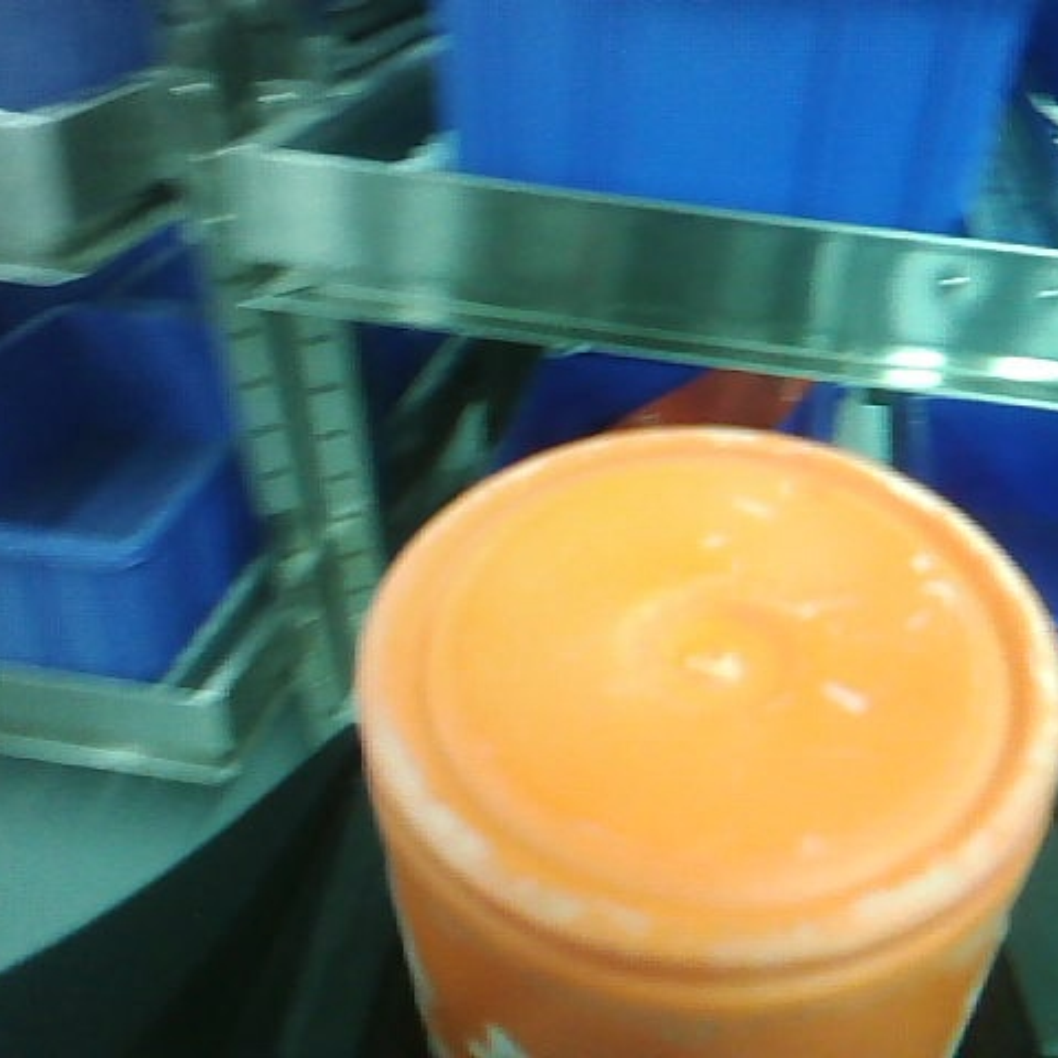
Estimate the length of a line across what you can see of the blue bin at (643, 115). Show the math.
Actual size ≈ 32.5 cm
Endpoints: (446, 115), (999, 115)
Size in the image = 999 − 446 = 553 px
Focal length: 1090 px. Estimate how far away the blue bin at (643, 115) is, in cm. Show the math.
Distance = focal length × actual size / size in the image = 1090 × 32.5 / 553 = 64.1 cm
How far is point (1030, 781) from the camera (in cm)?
7.5
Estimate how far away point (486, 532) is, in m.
0.09
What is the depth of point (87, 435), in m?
1.20
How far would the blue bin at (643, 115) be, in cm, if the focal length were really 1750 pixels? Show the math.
Distance = focal length × actual size / size in the image = 1750 × 32.5 / 553 = 102.8 cm
